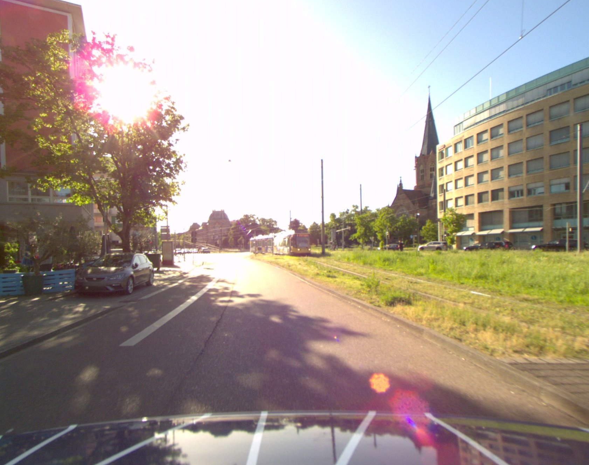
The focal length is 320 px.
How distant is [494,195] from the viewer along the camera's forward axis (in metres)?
58.1

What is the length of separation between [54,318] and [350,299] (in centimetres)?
753

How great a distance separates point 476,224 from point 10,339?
220 ft

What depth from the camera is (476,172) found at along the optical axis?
2419 inches

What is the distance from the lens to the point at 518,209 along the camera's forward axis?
5476 cm

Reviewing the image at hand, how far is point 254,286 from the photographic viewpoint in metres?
12.7

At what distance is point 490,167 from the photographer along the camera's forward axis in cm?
5870

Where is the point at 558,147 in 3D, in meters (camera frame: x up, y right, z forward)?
(11.71, 36.86, 49.93)

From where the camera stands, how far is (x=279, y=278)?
15.5 meters

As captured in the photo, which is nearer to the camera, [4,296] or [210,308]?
[210,308]

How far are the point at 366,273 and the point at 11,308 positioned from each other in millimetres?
14144

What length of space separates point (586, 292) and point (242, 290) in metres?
9.86

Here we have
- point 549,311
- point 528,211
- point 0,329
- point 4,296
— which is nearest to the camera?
point 0,329

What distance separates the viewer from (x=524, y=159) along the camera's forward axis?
2115 inches

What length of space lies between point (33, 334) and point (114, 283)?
4.06 meters

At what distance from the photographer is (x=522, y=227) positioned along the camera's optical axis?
5348cm

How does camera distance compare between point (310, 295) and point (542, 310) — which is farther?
point (310, 295)

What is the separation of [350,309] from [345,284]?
12.4 feet

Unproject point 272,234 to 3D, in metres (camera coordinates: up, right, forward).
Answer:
(-0.50, -3.49, 46.41)

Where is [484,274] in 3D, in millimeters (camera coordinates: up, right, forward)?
(-1636, 7093, 12797)

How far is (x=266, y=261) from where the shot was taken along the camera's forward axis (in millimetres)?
30049

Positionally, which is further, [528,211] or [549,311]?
[528,211]

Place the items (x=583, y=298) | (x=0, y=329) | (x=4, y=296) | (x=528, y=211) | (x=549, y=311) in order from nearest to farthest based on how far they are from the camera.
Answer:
(x=0, y=329)
(x=549, y=311)
(x=583, y=298)
(x=4, y=296)
(x=528, y=211)
